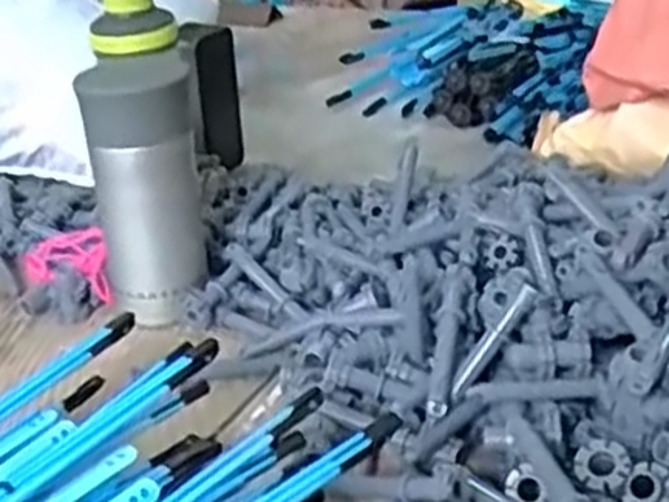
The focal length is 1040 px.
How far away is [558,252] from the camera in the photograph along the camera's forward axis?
607 millimetres

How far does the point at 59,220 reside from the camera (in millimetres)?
834

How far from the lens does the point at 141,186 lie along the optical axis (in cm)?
66.9

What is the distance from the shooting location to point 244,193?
0.85 m

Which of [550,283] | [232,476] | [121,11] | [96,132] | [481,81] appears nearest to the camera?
[232,476]

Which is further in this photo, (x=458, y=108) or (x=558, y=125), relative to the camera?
(x=458, y=108)

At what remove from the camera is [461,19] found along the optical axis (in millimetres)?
1136

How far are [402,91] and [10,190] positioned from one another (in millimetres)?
424

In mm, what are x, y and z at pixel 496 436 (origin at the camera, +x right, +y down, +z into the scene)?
(79, 90, 518)

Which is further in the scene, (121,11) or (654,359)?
(121,11)

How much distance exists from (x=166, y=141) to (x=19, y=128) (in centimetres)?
29.6

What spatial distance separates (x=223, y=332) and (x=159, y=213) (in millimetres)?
90

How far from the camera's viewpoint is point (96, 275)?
75.5cm

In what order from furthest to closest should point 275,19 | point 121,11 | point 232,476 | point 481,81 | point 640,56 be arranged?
point 275,19 → point 481,81 → point 121,11 → point 640,56 → point 232,476

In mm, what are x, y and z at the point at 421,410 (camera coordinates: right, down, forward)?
(45, 83, 552)

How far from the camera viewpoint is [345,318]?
0.64m

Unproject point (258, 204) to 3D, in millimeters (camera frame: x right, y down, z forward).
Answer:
(-60, -37, 827)

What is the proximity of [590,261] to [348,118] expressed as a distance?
1.895 feet

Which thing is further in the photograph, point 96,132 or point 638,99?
point 638,99

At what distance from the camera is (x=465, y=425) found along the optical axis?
55.1cm

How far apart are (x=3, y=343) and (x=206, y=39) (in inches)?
12.82

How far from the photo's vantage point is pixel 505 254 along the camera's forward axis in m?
0.63

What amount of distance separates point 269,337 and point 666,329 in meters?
0.26
